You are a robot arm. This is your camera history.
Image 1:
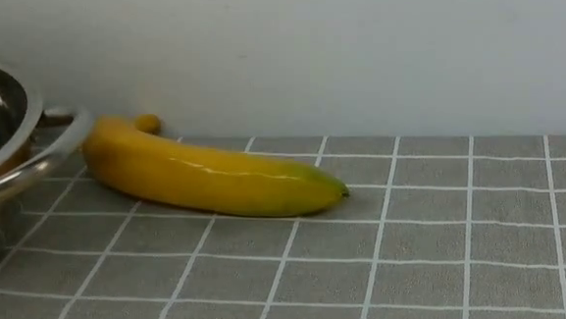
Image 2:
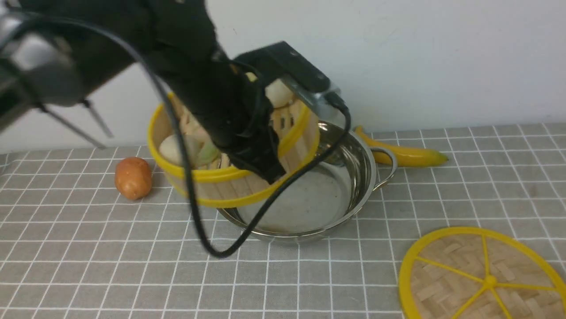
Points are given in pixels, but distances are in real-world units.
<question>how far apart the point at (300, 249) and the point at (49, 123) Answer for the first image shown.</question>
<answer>About 5.9 in.</answer>
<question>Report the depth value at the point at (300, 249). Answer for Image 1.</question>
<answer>18.4 in or so.</answer>
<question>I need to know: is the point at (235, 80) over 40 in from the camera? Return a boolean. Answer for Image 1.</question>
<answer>false</answer>
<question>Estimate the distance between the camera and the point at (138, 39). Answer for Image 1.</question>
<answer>Roughly 23.1 in from the viewpoint.</answer>
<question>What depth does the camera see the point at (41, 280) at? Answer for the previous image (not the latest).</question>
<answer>Depth: 18.4 in.</answer>
